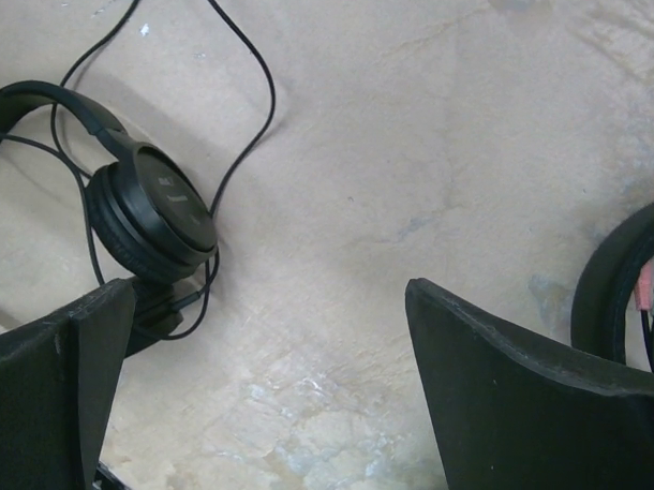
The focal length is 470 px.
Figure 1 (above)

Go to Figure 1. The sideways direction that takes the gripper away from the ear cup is right.
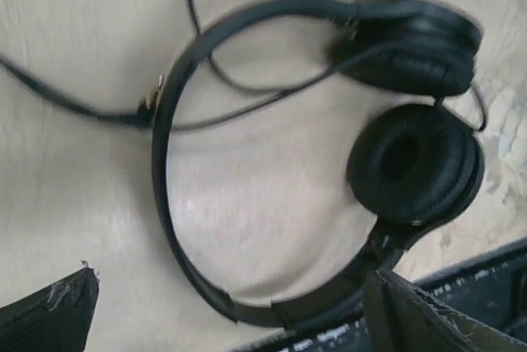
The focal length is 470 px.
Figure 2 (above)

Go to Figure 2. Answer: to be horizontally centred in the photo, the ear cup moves left.
